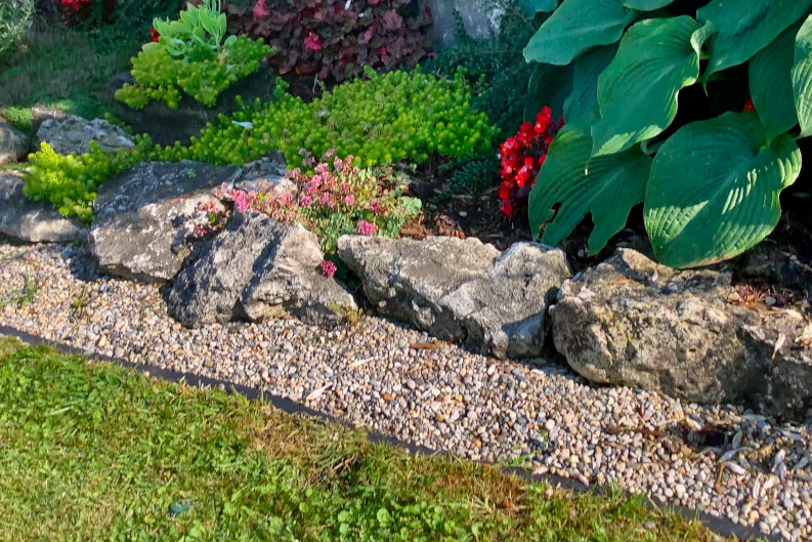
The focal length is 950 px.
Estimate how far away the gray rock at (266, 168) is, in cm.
403.9
